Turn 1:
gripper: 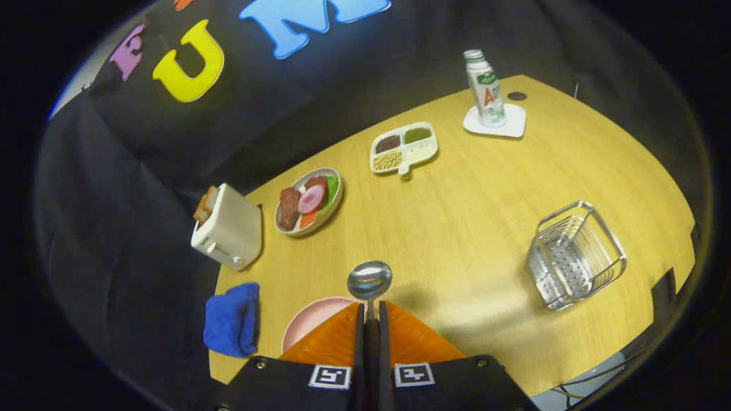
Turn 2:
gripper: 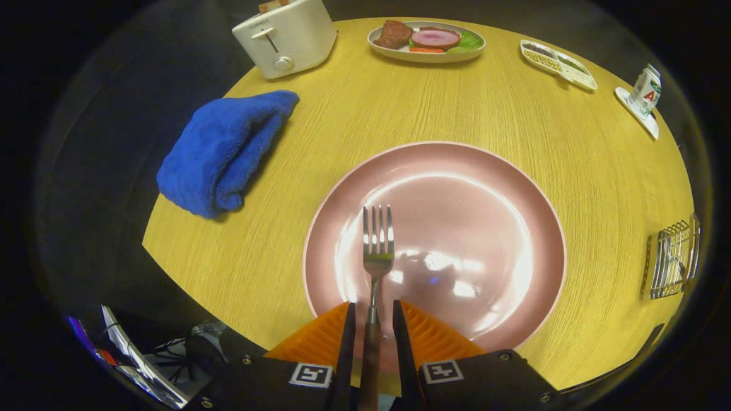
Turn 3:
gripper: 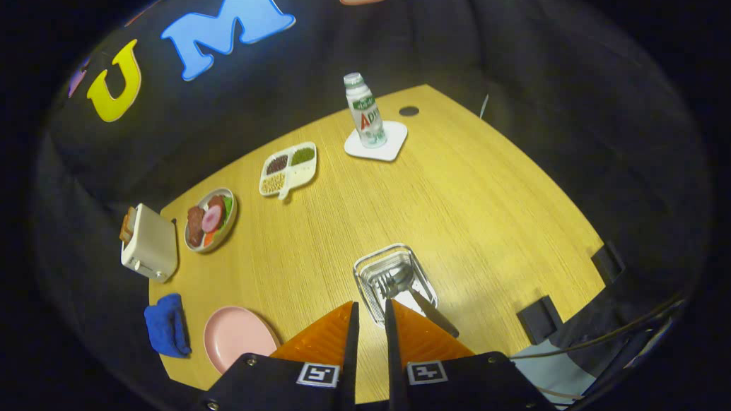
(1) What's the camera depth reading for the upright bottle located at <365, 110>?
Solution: The upright bottle located at <365, 110> sits about 0.439 m away.
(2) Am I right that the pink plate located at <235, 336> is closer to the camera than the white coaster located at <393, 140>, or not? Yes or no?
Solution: Yes
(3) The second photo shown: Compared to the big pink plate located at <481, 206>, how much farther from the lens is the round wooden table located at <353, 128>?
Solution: 0.070 m behind.
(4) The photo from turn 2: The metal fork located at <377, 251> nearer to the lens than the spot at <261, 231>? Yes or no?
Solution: Yes
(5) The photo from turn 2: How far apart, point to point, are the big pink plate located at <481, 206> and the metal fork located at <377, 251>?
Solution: 0.093 m or so.
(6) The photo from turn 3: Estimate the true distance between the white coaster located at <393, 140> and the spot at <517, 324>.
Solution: Around 0.493 m, point to point.
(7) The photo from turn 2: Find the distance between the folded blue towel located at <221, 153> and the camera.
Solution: It's 0.188 m away.
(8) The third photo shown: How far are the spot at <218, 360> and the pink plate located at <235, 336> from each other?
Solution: About 0.089 m.
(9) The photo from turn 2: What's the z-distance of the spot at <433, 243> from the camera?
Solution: I'd say 0.169 m.
